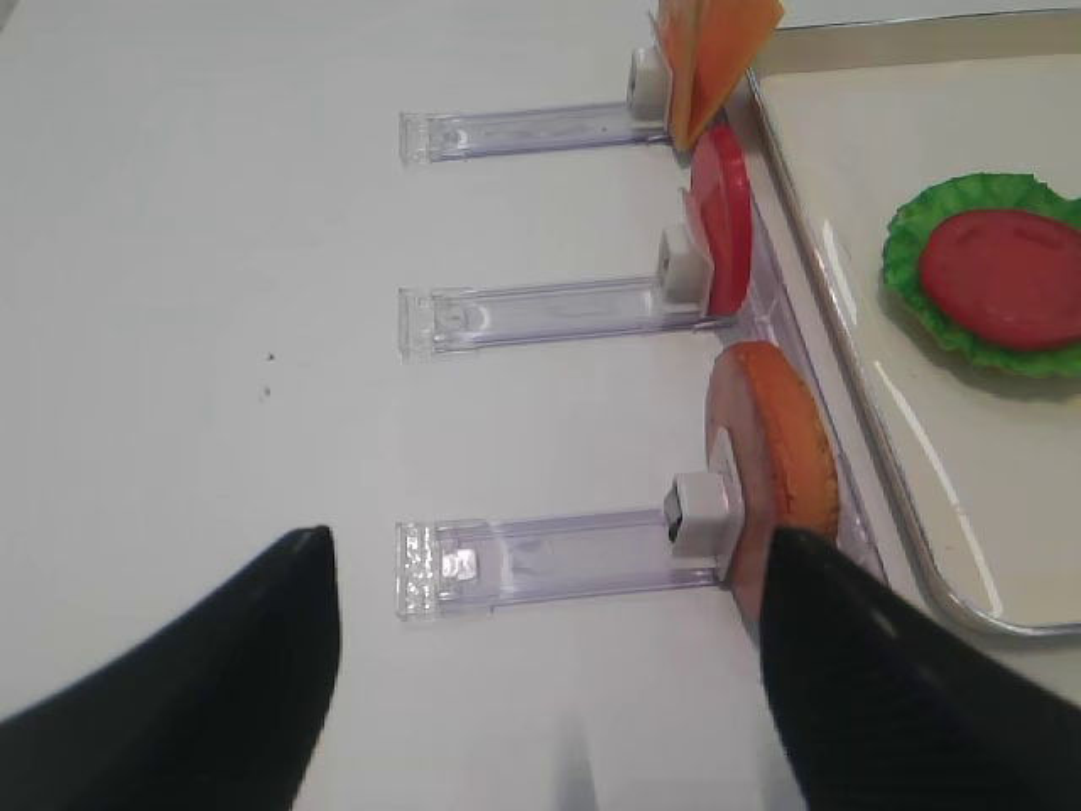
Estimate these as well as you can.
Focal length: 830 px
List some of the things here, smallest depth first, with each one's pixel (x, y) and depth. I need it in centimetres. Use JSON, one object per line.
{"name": "brown toy patty", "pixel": [786, 467], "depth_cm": 24.8}
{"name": "clear plastic rail", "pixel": [450, 568], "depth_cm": 33.0}
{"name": "white tray", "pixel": [982, 468], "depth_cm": 35.0}
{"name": "red toy tomato slice", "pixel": [720, 217], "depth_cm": 35.2}
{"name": "red toy tomato slice", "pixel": [1009, 277], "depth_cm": 36.9}
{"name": "green toy lettuce", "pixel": [911, 228], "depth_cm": 40.2}
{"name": "clear plastic rail", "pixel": [436, 321], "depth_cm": 40.4}
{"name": "orange toy cheese slice", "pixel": [708, 46], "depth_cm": 42.7}
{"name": "clear plastic rail", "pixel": [424, 137], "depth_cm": 48.6}

